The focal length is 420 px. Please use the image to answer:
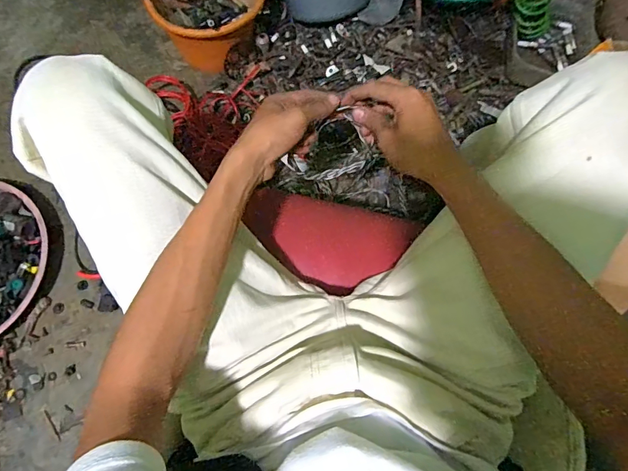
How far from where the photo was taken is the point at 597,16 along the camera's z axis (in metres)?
1.05

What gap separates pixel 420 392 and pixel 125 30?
101.9 cm

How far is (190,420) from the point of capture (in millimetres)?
431

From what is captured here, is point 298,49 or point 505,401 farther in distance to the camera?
point 298,49

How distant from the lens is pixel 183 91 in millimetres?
854

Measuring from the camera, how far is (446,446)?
373mm

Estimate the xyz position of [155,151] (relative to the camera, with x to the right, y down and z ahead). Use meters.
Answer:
(-0.150, -0.079, 0.380)

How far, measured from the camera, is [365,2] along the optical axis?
960 millimetres

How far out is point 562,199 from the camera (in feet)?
1.35

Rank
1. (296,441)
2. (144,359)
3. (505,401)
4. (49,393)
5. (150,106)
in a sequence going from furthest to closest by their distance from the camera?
(49,393) > (505,401) > (150,106) > (296,441) > (144,359)

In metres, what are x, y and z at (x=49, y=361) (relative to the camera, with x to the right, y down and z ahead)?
(-0.455, 0.216, 0.673)

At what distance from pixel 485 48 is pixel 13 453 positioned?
118.6cm

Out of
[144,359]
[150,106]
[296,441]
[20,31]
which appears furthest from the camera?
[20,31]

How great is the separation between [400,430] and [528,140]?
28.6 centimetres

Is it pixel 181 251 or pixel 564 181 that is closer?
pixel 181 251

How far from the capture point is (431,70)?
3.043 feet

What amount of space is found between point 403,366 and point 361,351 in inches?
2.00

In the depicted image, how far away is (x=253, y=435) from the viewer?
365 millimetres

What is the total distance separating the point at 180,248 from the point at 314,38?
0.78m

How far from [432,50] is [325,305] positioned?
2.348ft

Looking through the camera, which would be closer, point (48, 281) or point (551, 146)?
point (551, 146)

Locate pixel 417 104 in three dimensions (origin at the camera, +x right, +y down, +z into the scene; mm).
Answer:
(95, -123, 409)

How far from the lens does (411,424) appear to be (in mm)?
369
